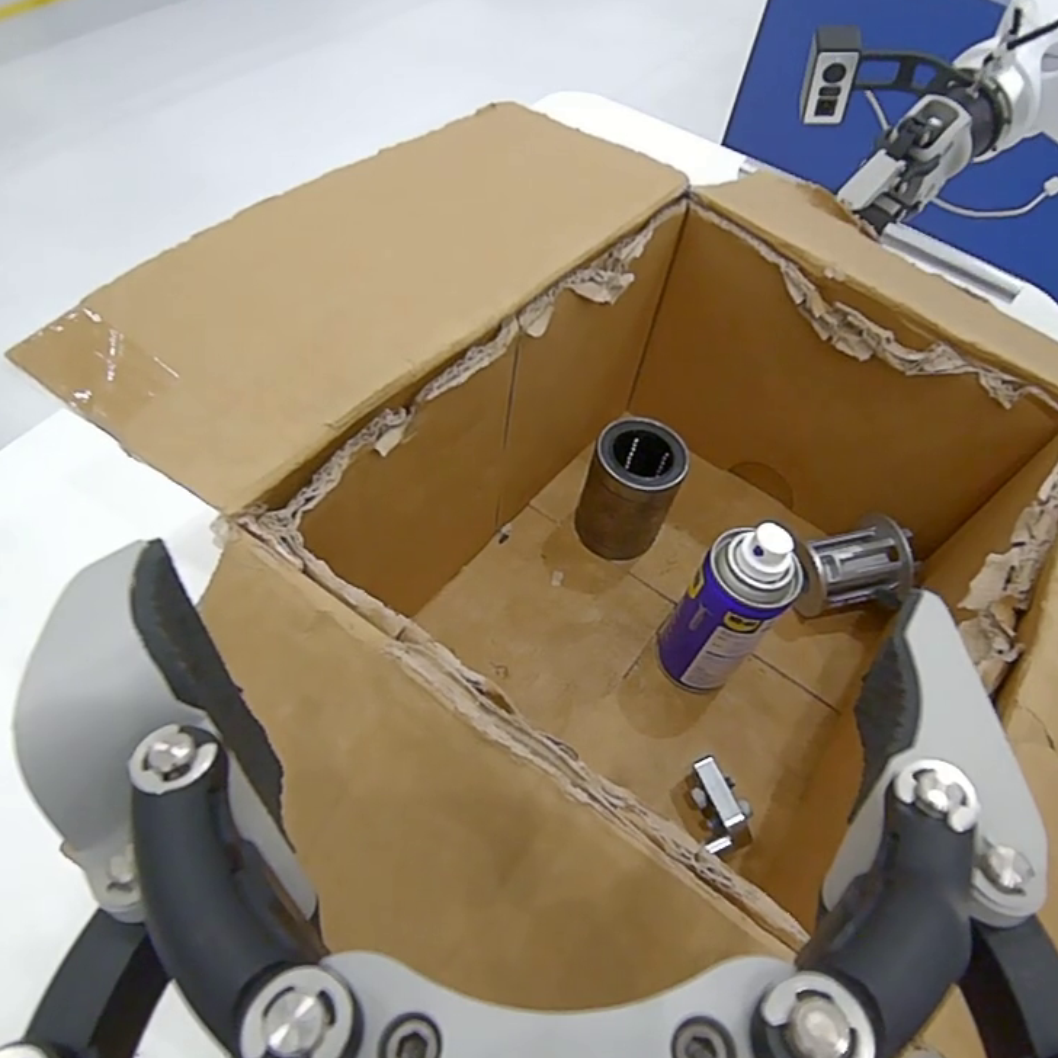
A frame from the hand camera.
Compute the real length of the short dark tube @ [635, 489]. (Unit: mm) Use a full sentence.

Measured along its longest side, the short dark tube @ [635, 489] is about 84 mm.

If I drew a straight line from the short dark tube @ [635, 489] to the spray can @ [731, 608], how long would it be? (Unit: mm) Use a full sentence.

Measured point to point, the short dark tube @ [635, 489] and the spray can @ [731, 608] are 84 mm apart.

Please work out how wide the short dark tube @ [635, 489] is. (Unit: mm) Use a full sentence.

From the image, the width of the short dark tube @ [635, 489] is estimated at 47 mm.

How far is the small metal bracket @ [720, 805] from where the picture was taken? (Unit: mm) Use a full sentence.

The range from the camera to the small metal bracket @ [720, 805] is 323 mm.

